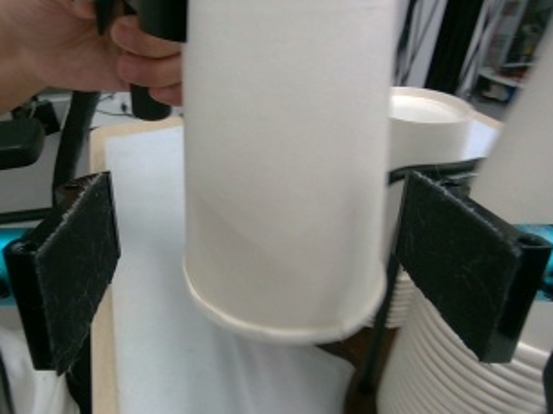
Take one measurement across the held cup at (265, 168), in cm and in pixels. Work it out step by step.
Actual size ≈ 5.4 cm
Edges: (184, 164), (385, 174)
Size in the image = sqrt((385 - 184)^2 + (174 - 164)^2) = 201 px
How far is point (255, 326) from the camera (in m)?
0.111
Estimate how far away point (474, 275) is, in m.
0.079
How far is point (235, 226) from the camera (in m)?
0.102
